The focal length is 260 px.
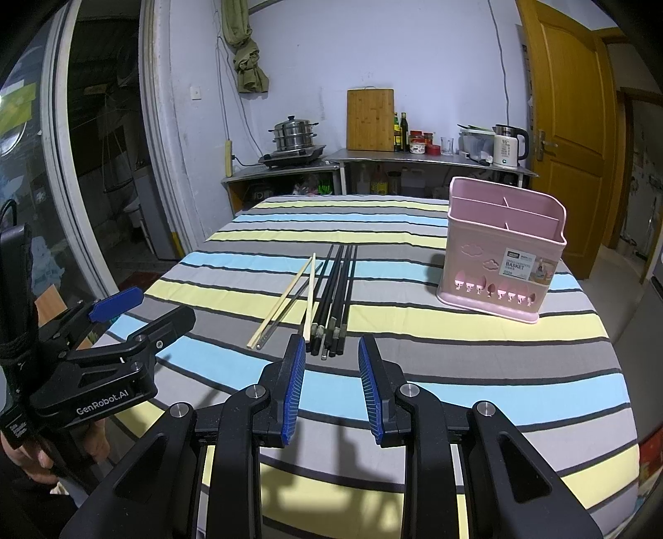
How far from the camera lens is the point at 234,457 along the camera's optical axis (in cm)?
5.0

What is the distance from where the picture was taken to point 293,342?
0.363 feet

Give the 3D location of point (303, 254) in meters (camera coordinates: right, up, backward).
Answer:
(-0.043, 0.040, -0.433)

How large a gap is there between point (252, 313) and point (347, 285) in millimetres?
131

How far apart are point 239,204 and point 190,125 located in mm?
639

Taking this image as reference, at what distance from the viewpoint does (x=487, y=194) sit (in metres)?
0.28

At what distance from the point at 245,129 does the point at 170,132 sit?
64.0cm

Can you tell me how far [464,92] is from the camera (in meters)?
1.16

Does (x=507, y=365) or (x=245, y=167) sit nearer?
(x=507, y=365)

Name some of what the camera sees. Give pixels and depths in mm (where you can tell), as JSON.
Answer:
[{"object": "empty pink divided utensil basket", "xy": [502, 253], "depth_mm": 227}, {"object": "steamer pot", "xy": [295, 134], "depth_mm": 1328}, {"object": "metal counter", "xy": [410, 158], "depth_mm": 1211}, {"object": "kettle", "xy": [509, 145], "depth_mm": 930}, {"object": "striped tablecloth", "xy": [414, 365], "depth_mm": 226}, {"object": "yellow door", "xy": [576, 125]}]

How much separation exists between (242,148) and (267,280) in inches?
60.37

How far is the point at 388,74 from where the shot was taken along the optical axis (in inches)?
48.61

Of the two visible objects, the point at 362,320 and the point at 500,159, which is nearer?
the point at 362,320

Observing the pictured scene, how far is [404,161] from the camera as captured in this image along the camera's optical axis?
1.16 m

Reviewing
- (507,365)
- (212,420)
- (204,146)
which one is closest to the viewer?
(212,420)

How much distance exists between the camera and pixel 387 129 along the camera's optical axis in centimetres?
139.3

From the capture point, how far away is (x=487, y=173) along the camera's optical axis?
1264mm

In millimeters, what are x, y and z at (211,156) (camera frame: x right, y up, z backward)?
(-696, 717, -1263)
